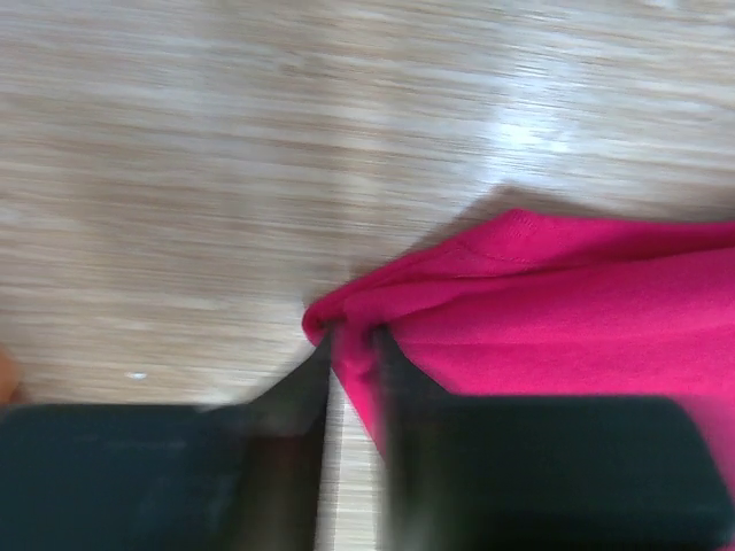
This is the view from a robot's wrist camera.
The depth of the surface at (612, 372) is 0.158 m.
The distance of the surface at (291, 207) from the surface at (459, 358) is about 0.075 m.
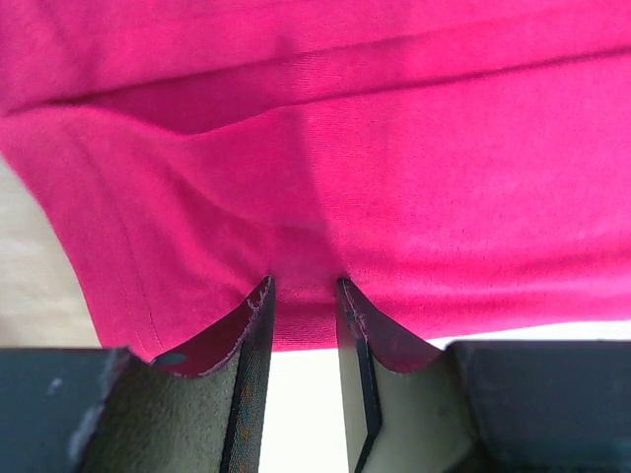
The depth of the surface at (310, 423) is 0.196 m.
The distance of the surface at (350, 64) from the surface at (612, 69) is about 0.077 m.
